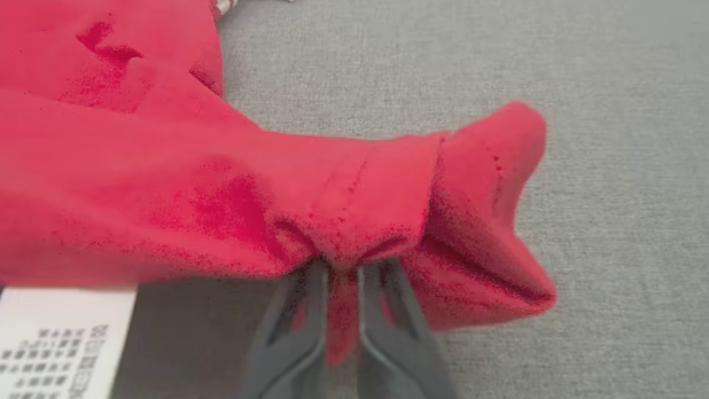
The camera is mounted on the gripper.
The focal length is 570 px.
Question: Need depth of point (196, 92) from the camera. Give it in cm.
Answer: 21 cm

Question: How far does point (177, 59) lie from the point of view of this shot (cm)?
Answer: 23 cm

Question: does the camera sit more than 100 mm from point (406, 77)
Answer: Yep

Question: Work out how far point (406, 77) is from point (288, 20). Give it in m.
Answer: 0.08 m

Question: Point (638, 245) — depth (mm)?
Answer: 184 mm

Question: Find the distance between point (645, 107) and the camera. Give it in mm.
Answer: 229 mm

